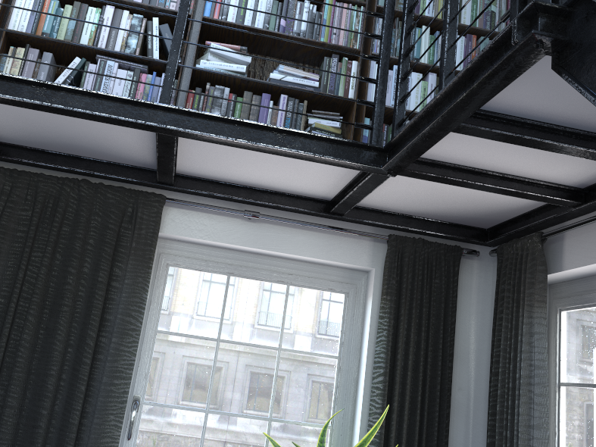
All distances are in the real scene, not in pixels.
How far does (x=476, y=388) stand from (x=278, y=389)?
3.35ft

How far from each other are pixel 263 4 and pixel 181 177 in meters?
1.01

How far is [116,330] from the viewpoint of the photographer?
3.12 m

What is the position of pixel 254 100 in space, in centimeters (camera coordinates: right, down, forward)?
(-22, -62, 333)

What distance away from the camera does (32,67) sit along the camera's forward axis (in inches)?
124

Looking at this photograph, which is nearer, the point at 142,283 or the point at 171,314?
the point at 142,283

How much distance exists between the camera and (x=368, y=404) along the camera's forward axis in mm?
3408

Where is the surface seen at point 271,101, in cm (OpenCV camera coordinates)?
(-13, -61, 335)

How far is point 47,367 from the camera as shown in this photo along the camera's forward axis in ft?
9.95

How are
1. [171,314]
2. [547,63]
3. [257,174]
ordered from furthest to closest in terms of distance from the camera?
[171,314]
[257,174]
[547,63]

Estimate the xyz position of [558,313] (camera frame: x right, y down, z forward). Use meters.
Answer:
(1.23, 0.42, 3.22)

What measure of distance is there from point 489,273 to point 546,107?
1718 mm

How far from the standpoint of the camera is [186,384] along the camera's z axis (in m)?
3.40

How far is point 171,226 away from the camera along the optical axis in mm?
3393

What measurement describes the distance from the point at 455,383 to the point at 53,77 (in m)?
2.55

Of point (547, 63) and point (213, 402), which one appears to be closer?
point (547, 63)

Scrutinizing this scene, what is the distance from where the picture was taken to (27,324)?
3052 mm

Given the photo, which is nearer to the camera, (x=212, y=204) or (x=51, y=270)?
(x=51, y=270)

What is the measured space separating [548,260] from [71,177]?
2338 mm

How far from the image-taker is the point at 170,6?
3.36m

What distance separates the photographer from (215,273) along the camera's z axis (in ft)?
11.5

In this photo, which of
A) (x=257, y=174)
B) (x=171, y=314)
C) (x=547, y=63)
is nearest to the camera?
(x=547, y=63)

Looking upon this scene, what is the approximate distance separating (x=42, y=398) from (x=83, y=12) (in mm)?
1828
